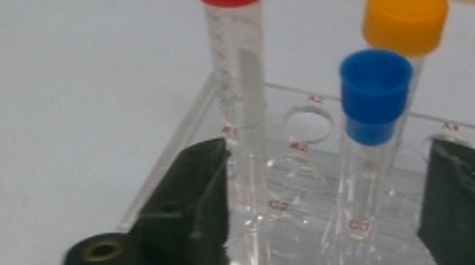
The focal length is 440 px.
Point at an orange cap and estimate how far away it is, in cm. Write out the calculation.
Position in the image: (407, 5)
Edge pixels: (367, 7), (441, 26)
Size in the image = √((441 − 367)² + (26 − 7)²) = 76 px
Real size ≈ 1.9 cm
Depth = focal length × real size ÷ size in the image = 440 × 1.9 ÷ 76 = 11.0 cm
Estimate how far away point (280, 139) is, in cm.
15.2
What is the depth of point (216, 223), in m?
0.086
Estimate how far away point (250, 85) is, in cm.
14.0
